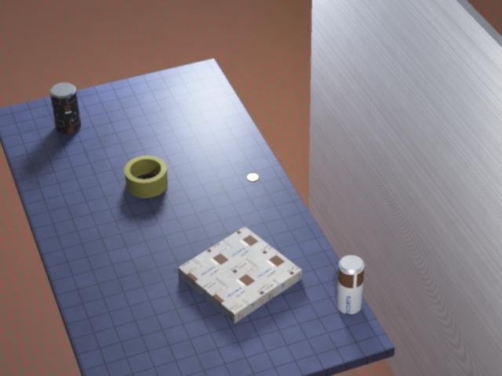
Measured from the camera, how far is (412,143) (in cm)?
283.7

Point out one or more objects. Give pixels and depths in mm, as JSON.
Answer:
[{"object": "can", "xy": [350, 284], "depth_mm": 2439}, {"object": "box", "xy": [239, 274], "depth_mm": 2561}]

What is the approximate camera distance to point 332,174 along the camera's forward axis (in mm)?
3459

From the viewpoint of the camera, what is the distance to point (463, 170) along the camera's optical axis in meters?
2.604

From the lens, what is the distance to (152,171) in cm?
286.3

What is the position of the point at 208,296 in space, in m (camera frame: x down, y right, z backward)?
(0.235, -0.093, -2.530)

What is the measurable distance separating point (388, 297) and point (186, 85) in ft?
2.678

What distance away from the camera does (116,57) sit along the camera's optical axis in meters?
4.628

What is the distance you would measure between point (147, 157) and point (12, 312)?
1010mm

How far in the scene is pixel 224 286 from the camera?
8.316ft

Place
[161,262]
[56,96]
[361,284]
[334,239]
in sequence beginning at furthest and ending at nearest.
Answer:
[334,239] → [56,96] → [161,262] → [361,284]

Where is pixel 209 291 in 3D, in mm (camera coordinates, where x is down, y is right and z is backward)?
(225, -89, -2523)

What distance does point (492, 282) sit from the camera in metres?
2.603

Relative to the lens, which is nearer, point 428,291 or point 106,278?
point 106,278

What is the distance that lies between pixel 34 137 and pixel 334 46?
2.768 ft

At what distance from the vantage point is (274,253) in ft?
8.558

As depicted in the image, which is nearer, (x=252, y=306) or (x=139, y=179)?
(x=252, y=306)

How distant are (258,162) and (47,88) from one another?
71.00 inches
